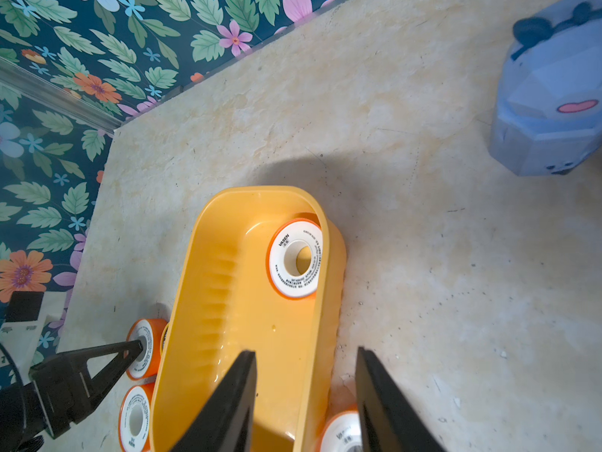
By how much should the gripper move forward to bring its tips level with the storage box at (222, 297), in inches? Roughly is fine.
It's 6 in.
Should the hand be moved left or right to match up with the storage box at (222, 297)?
left
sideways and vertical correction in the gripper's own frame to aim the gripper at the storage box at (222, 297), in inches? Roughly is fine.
Go 3 in left and 4 in down.
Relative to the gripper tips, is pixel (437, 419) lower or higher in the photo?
Pixel (437, 419) is lower in the photo.
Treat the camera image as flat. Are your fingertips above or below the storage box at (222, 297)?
In the camera image, the fingertips are below the storage box at (222, 297).
